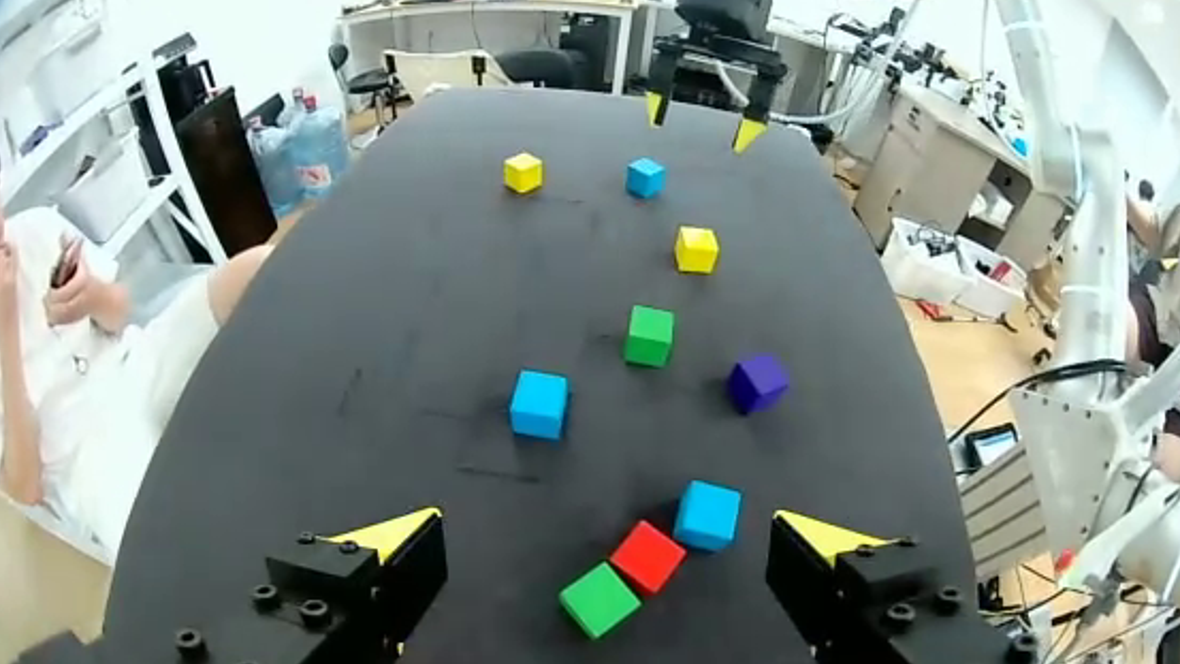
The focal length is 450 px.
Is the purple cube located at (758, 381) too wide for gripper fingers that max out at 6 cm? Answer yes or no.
no
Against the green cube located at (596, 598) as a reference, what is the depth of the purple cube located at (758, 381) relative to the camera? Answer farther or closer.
farther
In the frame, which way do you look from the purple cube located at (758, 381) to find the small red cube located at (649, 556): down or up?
down
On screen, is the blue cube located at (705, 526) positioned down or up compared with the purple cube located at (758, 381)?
down
